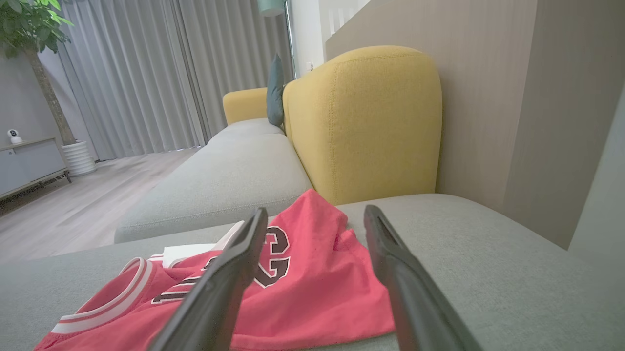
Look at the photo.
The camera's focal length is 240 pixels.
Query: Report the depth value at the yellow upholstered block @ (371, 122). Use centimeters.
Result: Its depth is about 54.5 cm.
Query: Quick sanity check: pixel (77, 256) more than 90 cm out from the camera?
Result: no
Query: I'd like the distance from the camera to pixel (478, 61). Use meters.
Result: Depth: 0.480 m.
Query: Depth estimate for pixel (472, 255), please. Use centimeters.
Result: Its depth is about 31.2 cm.
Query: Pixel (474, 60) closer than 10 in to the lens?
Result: no
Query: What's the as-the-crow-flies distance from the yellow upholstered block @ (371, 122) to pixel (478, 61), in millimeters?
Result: Straight line: 243 mm.
